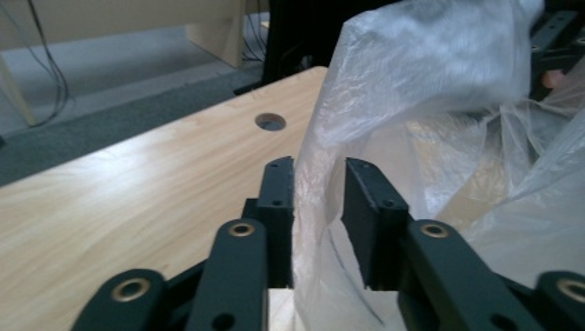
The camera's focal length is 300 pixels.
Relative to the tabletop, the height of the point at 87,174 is 0.0 cm.
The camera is 27.0 cm above the tabletop.
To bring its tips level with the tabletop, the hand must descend 19.0 cm.
